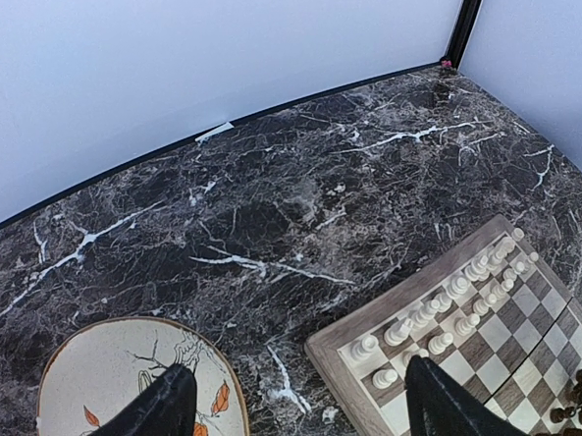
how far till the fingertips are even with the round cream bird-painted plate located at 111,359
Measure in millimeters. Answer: approx. 109mm
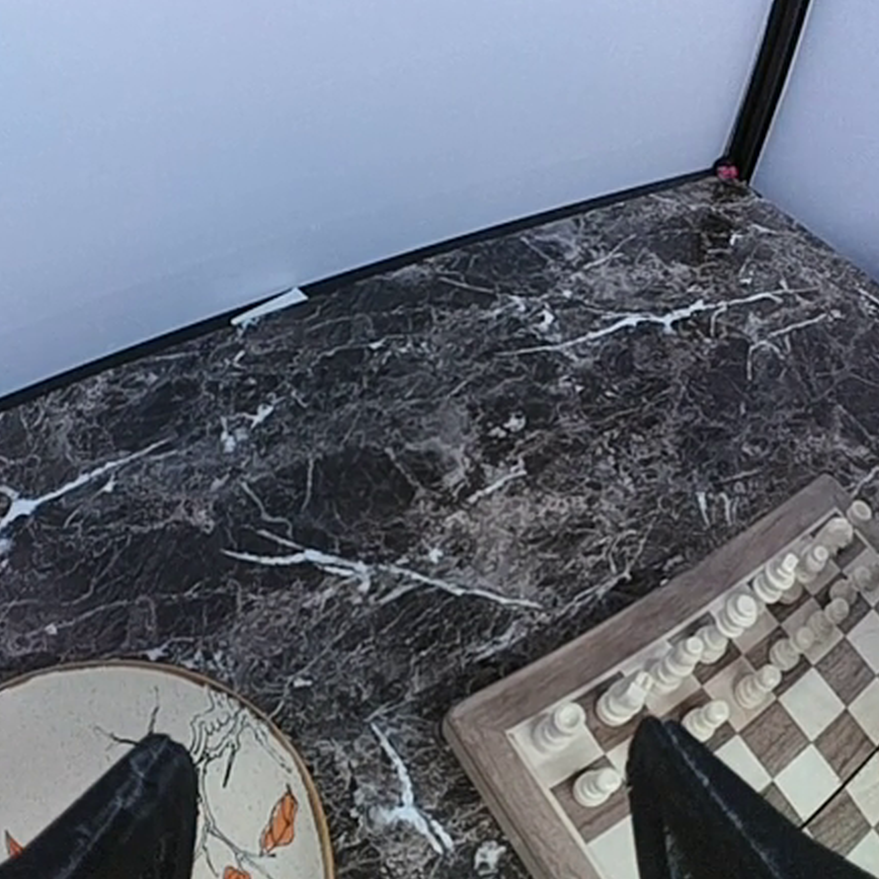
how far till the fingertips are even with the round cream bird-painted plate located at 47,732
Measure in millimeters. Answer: approx. 122mm
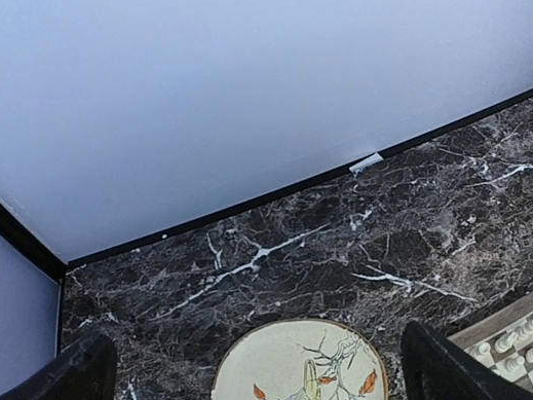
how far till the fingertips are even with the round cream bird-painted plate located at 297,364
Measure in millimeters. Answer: approx. 175mm
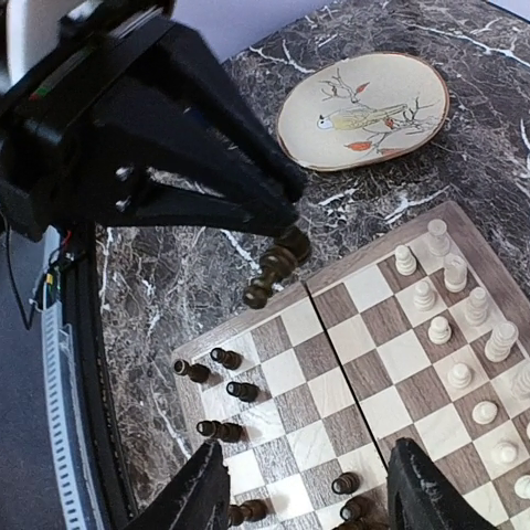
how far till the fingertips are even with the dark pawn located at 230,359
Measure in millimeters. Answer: approx. 170mm
